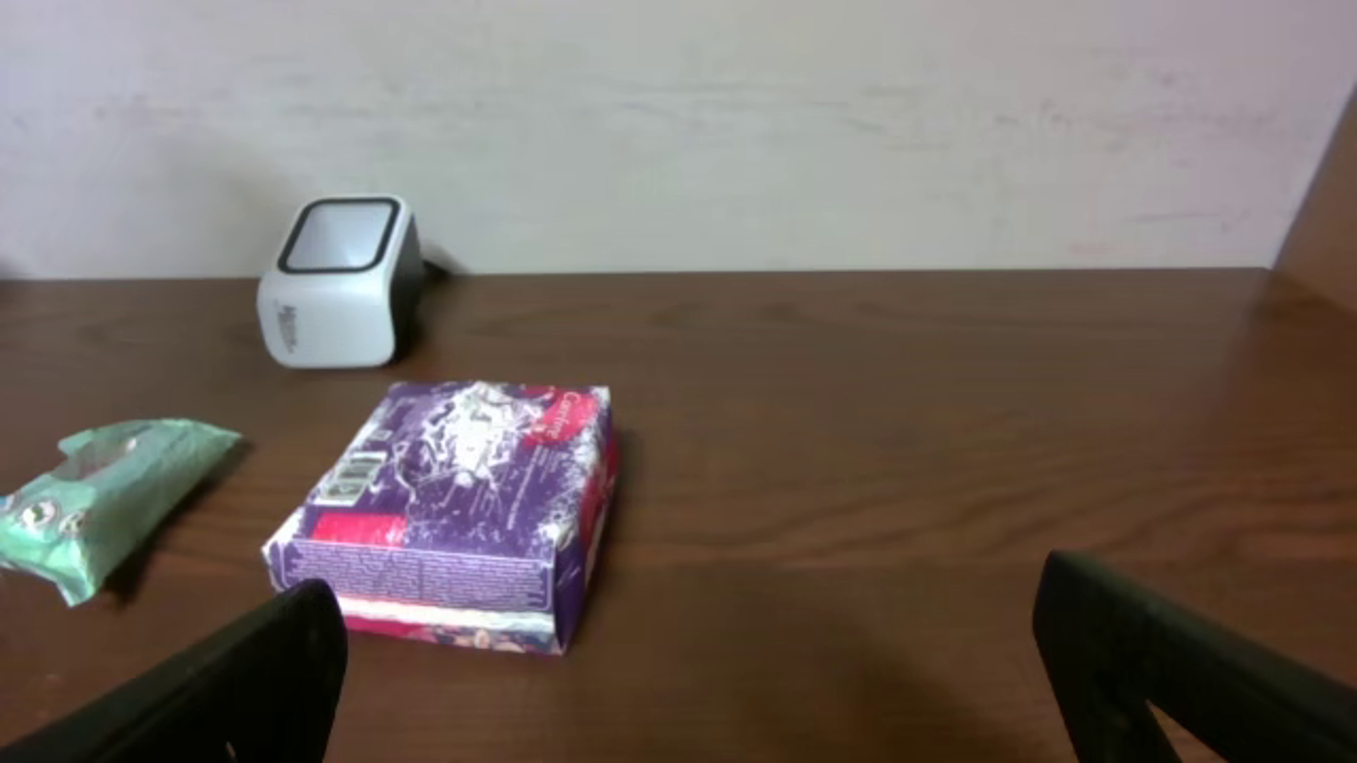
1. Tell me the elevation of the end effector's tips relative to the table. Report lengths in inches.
Approx. 6.3in.
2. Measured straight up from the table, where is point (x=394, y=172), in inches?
Approx. 3.6in.
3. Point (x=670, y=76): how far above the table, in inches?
Approx. 6.3in.
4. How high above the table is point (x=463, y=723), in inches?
Approx. 0.0in.
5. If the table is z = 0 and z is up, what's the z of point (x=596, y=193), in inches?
Approx. 2.8in.
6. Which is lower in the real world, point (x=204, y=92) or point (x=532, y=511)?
Point (x=532, y=511).
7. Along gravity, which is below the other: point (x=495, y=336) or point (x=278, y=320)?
Point (x=495, y=336).
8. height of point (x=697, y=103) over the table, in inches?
Approx. 5.5in.
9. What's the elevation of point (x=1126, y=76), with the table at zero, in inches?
Approx. 6.2in.
